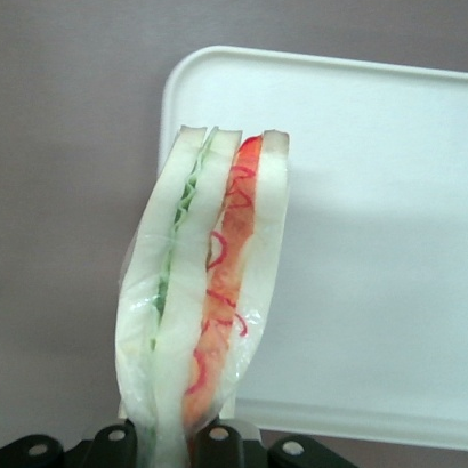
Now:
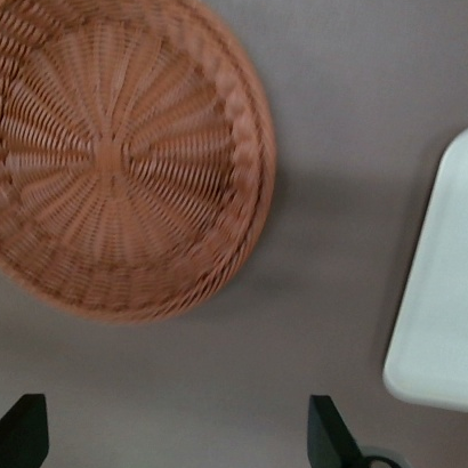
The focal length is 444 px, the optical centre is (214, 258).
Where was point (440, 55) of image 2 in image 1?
out of view
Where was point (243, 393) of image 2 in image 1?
out of view
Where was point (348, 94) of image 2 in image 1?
[37, 14]
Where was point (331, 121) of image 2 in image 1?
[22, 53]
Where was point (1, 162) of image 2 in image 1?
out of view
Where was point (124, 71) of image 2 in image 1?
out of view
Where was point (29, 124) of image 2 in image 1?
out of view
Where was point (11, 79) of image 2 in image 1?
out of view
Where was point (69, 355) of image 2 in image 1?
out of view
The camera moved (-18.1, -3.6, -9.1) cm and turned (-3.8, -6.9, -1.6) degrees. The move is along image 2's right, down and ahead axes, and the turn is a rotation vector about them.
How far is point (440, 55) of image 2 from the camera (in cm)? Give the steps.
Same point in image 1: out of view, so can't triangulate
Depth: about 34.1 cm
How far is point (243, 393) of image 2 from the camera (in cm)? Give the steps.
Same point in image 1: out of view, so can't triangulate
Depth: about 48.5 cm
